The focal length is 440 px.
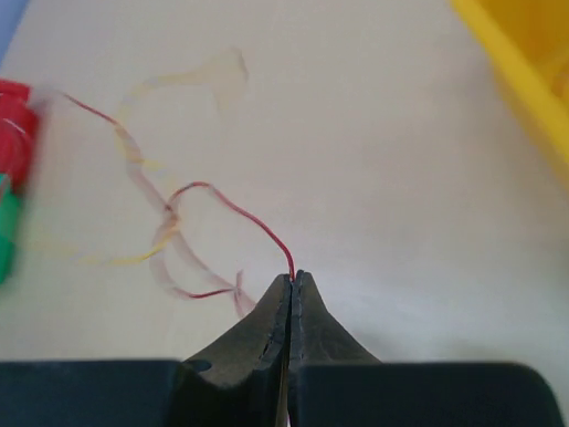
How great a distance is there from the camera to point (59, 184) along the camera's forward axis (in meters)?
0.49

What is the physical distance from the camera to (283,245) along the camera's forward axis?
11.77 inches

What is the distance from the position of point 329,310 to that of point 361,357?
0.19 metres

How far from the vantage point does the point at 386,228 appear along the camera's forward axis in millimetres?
261

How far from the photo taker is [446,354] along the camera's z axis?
0.22 m

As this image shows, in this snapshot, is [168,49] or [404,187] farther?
[168,49]

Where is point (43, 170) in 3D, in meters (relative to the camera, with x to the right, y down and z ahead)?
(-0.275, -0.048, 0.515)

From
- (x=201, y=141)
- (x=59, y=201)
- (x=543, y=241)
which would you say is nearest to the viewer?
(x=543, y=241)

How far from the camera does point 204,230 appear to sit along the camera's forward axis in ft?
1.13

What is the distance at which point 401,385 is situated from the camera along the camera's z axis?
32 mm

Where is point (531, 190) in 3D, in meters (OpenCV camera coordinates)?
(0.130, -0.012, 0.222)

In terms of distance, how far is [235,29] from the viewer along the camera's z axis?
402 millimetres

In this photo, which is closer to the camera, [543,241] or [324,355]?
[324,355]

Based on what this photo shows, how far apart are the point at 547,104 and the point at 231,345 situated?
14.7 cm

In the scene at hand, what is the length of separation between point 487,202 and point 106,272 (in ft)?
1.05

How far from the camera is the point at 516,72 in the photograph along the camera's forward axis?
0.557 feet

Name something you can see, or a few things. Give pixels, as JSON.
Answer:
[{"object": "thin red cable", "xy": [236, 208]}]

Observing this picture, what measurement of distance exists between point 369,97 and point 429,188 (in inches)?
3.23
